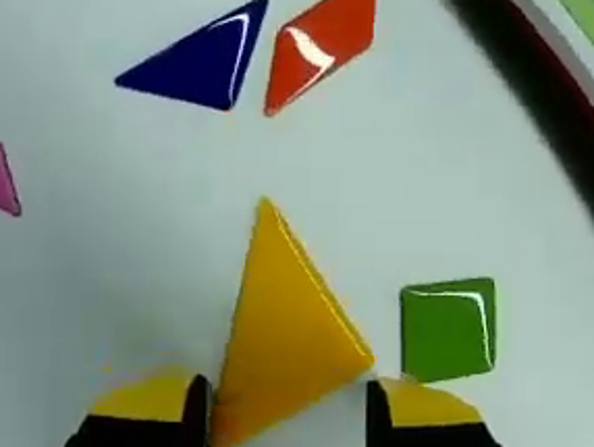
How far back from the lens is pixel (441, 53) in millimetres? A rough figure will do.
135 mm
From where this photo was taken, how far away is pixel (433, 75) in millimetres? A rough figure will do.
134 mm
Can you estimate how far pixel (200, 377) is from pixel (491, 290) in millimetres? A rough figure will do.
92 mm
How far back from the lens is pixel (273, 59) in millimetres? A rough figure will do.
133 mm
Find the real distance, not the image one, between pixel (441, 53) and pixel (387, 354). In millimetres, please. A rough figure will do.
100 mm
How far is pixel (200, 377) from me, looking through this camera in millimetres? A rough figure will do.
105 mm
